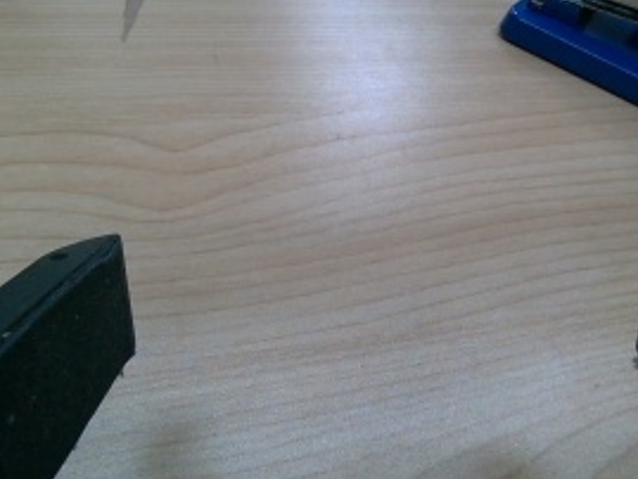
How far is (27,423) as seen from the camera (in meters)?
0.062

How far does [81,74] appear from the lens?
0.609 ft

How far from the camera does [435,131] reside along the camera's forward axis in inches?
6.97

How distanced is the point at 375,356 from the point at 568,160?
10.3 centimetres

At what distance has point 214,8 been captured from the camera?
221mm

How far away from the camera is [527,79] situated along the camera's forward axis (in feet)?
0.659

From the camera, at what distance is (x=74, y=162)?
0.157 meters

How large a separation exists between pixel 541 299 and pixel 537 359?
0.060 ft

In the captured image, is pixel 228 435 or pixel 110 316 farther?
pixel 228 435

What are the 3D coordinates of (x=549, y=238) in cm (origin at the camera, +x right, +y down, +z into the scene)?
(6.8, 0.0, 14.9)

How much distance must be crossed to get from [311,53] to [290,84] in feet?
0.076

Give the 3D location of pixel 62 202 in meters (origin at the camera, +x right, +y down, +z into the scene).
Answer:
(-0.073, -0.010, 0.147)

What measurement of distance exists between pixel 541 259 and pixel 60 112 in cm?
15.9

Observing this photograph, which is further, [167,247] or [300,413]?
[167,247]

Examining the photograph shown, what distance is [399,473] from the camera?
106mm

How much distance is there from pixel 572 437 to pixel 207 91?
0.507 ft

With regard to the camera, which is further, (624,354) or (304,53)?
(304,53)

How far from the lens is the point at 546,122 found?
185 mm

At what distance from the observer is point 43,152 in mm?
160

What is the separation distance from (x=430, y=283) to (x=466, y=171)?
48mm

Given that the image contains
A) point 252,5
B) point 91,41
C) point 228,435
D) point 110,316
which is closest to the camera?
point 110,316

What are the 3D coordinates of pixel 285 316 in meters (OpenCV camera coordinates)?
(-0.008, 0.019, 0.128)

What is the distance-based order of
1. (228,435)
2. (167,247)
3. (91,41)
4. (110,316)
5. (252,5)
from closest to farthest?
(110,316) < (228,435) < (167,247) < (91,41) < (252,5)
